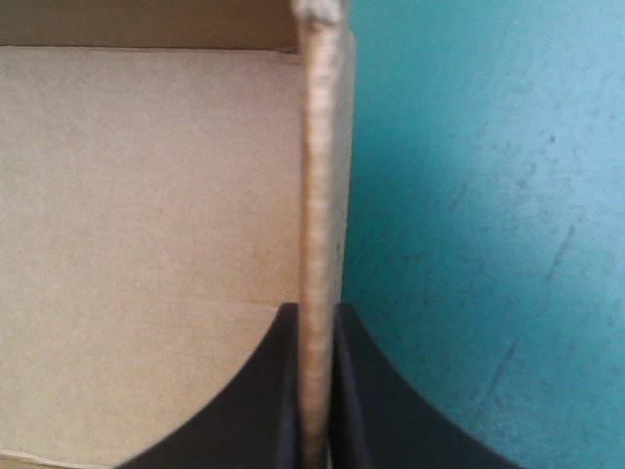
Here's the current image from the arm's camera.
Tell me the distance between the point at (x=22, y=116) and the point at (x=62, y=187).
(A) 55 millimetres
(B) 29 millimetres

(B)

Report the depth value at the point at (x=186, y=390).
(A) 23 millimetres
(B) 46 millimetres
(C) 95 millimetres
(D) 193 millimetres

(D)

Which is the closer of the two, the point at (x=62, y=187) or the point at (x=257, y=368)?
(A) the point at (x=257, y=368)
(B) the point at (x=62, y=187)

(A)

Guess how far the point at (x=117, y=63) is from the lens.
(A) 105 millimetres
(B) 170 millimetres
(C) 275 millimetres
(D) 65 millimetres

(B)

